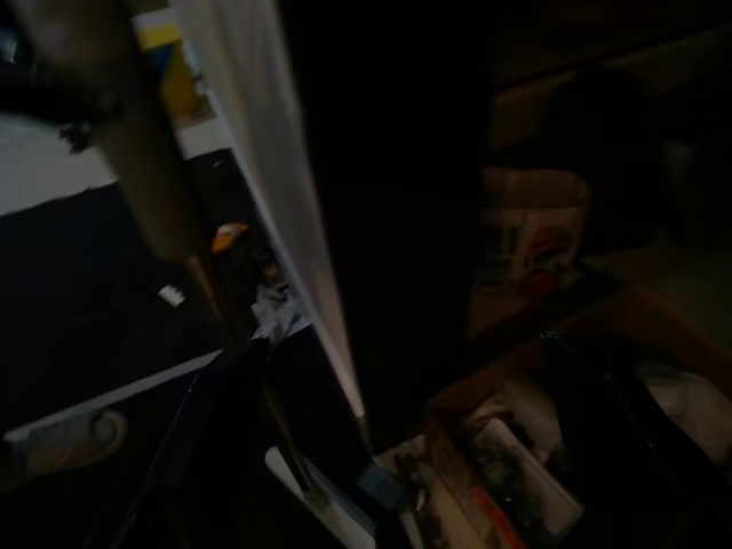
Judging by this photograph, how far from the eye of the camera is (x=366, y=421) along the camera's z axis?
747mm

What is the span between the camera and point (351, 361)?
65.1cm

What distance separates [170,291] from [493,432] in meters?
0.849

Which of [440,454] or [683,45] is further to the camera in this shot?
[683,45]

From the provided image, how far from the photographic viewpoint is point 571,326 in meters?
0.778

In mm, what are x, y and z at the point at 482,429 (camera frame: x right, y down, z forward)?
(178, 244, 720)

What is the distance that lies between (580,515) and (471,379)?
225mm

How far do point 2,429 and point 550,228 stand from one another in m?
1.156

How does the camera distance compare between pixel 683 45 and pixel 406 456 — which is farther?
pixel 683 45

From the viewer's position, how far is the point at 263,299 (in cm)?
106.0

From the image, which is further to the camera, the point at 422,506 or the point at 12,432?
the point at 12,432

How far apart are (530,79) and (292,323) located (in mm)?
731

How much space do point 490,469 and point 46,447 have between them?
2.599 ft

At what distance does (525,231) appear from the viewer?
865 mm

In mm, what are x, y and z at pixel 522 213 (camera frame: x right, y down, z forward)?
(285, -109, 852)

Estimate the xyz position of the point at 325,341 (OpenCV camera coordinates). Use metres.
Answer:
(-0.086, 0.141, 0.948)

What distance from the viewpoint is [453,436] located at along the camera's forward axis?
0.727 metres

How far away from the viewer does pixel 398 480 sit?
0.758m

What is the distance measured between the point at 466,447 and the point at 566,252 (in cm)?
44.2

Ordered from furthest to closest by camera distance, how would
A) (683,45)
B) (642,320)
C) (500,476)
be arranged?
(683,45) → (642,320) → (500,476)

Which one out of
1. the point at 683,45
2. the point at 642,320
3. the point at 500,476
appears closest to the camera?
the point at 500,476

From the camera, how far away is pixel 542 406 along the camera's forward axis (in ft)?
2.229

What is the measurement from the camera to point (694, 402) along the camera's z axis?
60.4 cm
